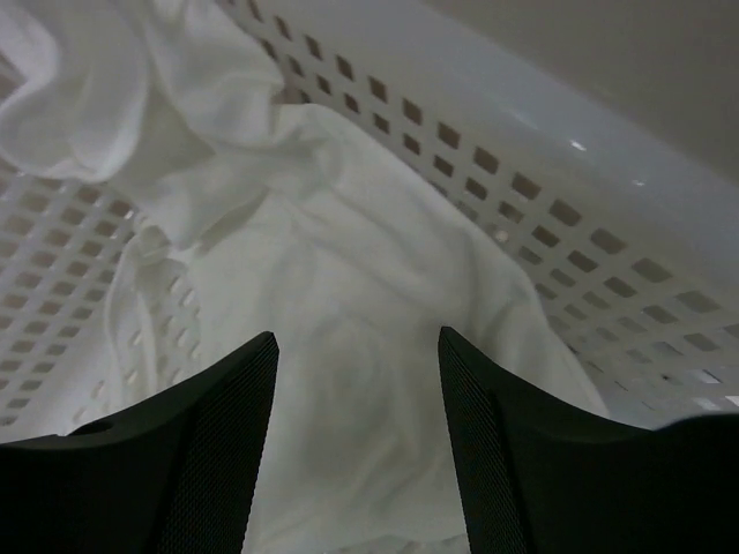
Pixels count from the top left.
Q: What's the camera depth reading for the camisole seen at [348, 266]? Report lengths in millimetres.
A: 187
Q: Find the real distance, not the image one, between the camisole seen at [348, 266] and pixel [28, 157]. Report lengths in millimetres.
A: 114
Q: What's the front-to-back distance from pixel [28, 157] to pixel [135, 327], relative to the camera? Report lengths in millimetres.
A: 70
